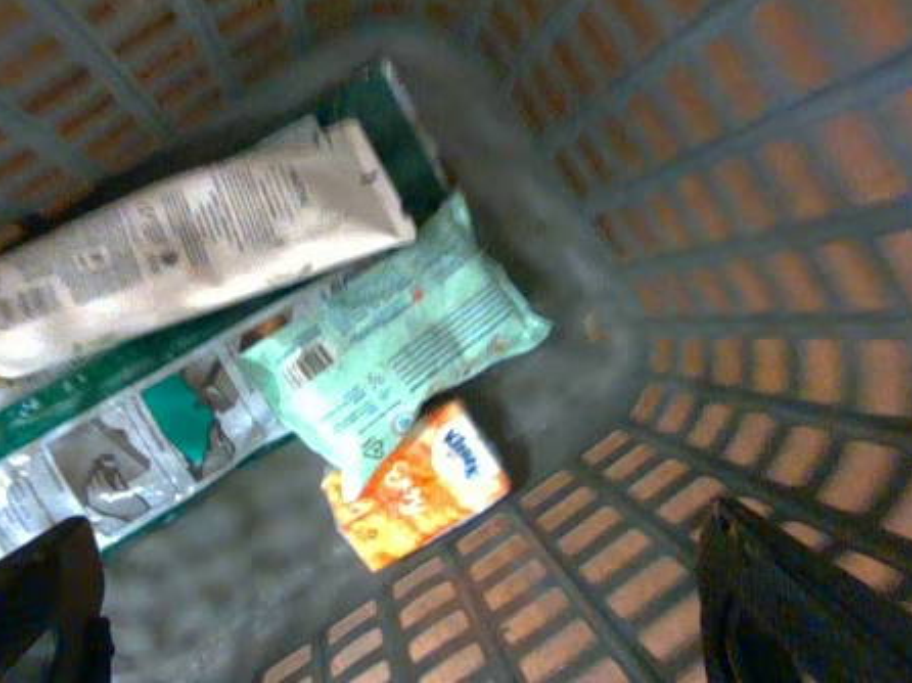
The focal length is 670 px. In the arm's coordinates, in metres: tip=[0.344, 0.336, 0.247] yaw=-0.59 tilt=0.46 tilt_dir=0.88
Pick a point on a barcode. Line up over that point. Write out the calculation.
Barcode: at (311, 362)
Spot straight below the gripper: (357, 397)
Offset right in the picture ≈ -0.020 m
Offset up in the picture ≈ 0.014 m
Picture right, in the arm's axes = (cos(yaw), sin(yaw)) = (cos(-0.59), sin(-0.59)) = (0.831, -0.556)
Picture up, in the arm's axes = (-sin(yaw), cos(yaw)) = (0.556, 0.831)
Move = offset right × picture right + offset up × picture up = -0.020 × (0.831, -0.556) + 0.014 × (0.556, 0.831) = (-0.009, 0.023) m
Goal = tip + move = (0.344, 0.336) + (-0.009, 0.023) = (0.335, 0.359) m
Distance to move = √((-0.009)² + 0.023²) = 0.025 m
Lined up before the move (within 0.02 m)? 0.025 ≥ 0.02, so no
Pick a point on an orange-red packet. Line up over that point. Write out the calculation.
Orange-red packet: at (438, 481)
Spot straight below the gripper: (357, 397)
Offset right in the picture ≈ 0.038 m
Offset up in the picture ≈ -0.041 m
Picture right, in the arm's axes = (cos(yaw), sin(yaw)) = (cos(-0.59), sin(-0.59)) = (0.831, -0.556)
Picture up, in the arm's axes = (-sin(yaw), cos(yaw)) = (0.556, 0.831)
Move = offset right × picture right + offset up × picture up = 0.038 × (0.831, -0.556) + (-0.041) × (0.556, 0.831) = (0.009, -0.055) m
Goal = tip + move = (0.344, 0.336) + (0.009, -0.055) = (0.353, 0.281) m
Distance to move = √(0.009² + (-0.055)²) = 0.056 m
Lined up before the move (within 0.02 m)? 0.056 ≥ 0.02, so no
